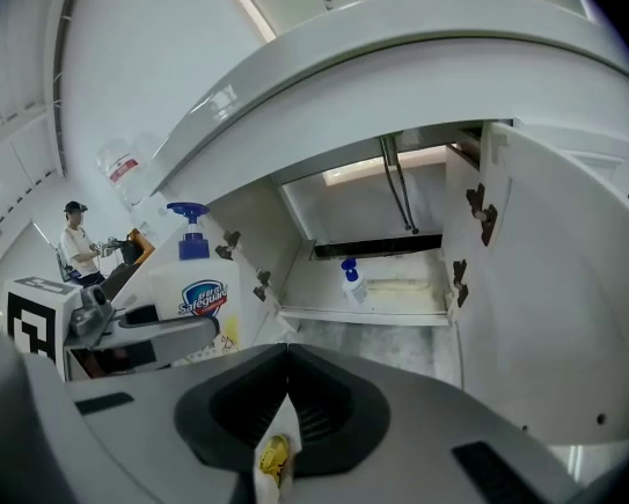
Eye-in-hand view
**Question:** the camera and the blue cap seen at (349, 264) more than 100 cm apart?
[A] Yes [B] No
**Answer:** B

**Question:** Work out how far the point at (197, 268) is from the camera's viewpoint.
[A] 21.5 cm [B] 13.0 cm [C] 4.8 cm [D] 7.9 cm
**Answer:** B

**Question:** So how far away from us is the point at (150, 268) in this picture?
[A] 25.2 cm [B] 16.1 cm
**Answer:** A

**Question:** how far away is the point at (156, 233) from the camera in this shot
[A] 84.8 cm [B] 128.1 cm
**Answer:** A

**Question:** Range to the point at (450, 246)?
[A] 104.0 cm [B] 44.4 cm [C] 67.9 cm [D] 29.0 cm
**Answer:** B

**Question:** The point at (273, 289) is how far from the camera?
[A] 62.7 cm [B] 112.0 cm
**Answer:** A

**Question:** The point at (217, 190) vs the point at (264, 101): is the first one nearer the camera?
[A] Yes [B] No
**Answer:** B

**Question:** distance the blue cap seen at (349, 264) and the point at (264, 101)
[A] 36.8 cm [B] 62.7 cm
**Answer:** A

